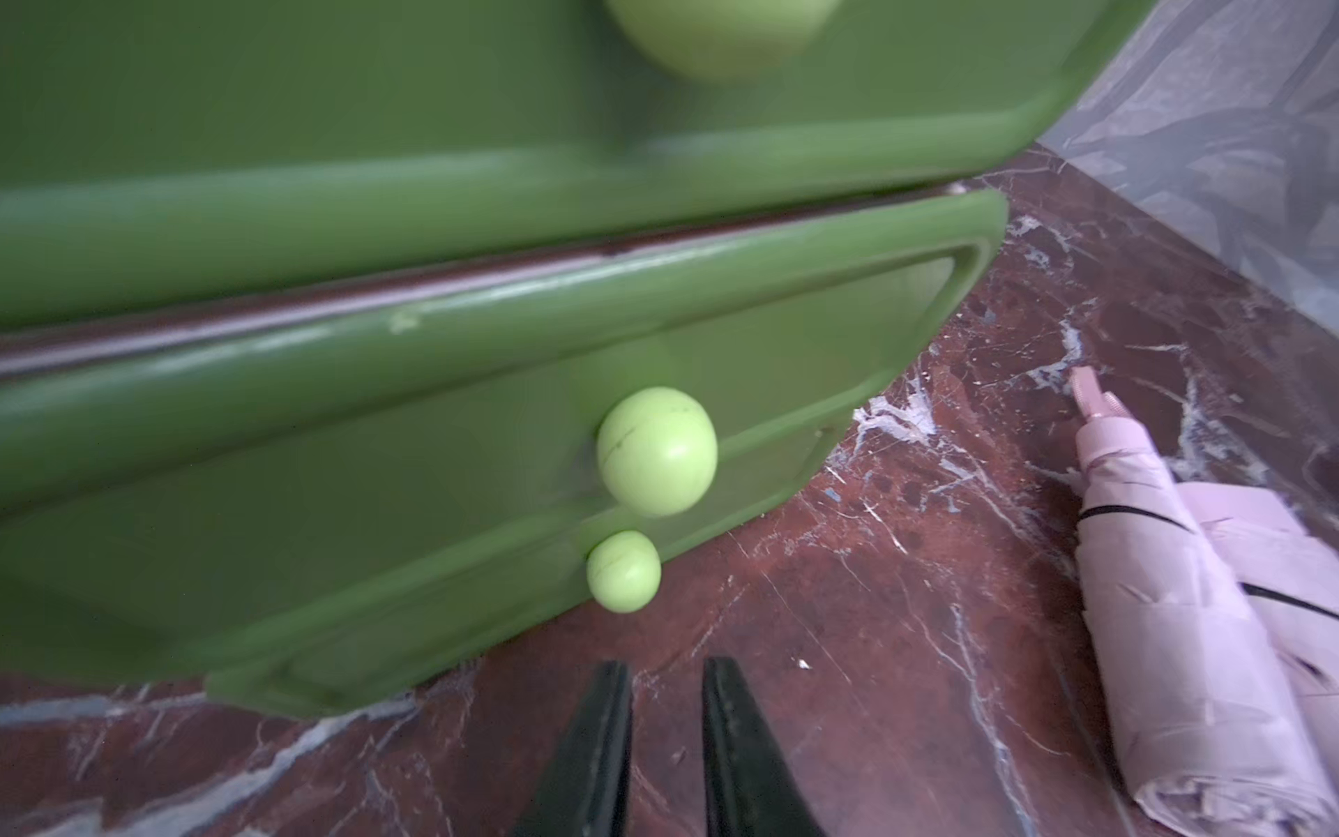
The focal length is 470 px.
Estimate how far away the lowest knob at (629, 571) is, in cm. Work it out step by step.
True size ~ 2.3 cm
Edges: (588, 585), (660, 561)
Size in the image = sqrt((660 - 588)**2 + (585 - 561)**2) = 76 px
Depth = focal length * true size / size in the image = 470 * 2.3 / 76 = 14.2 cm
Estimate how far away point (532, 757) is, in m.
0.154
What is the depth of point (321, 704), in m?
0.123
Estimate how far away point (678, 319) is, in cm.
7.7
